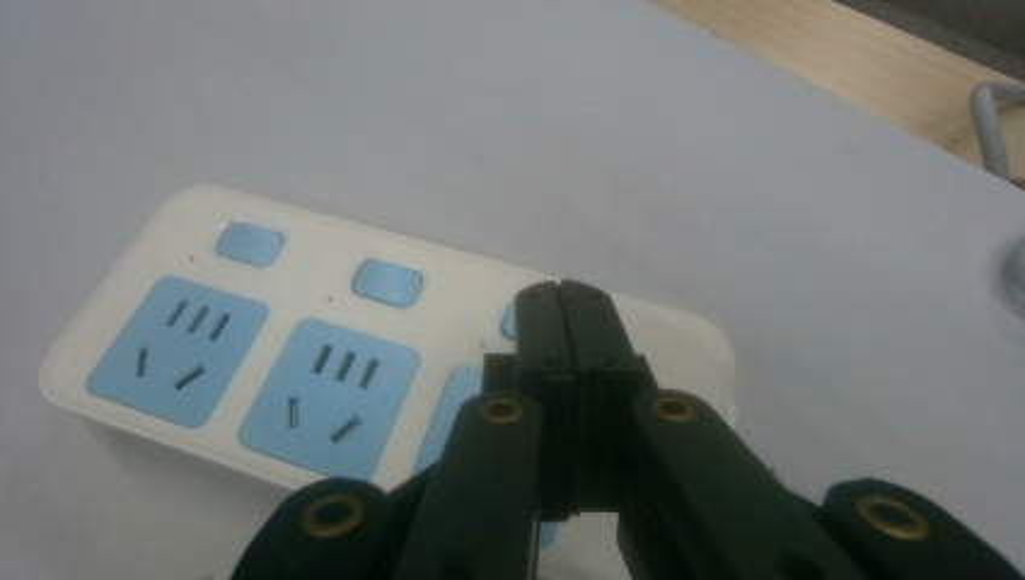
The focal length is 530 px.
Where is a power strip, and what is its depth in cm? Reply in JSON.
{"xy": [284, 332], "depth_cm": 13.4}
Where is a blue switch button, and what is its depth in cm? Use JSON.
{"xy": [390, 283], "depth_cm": 14.1}
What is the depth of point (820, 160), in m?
0.203
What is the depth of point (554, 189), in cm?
19.4
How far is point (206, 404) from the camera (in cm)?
12.5
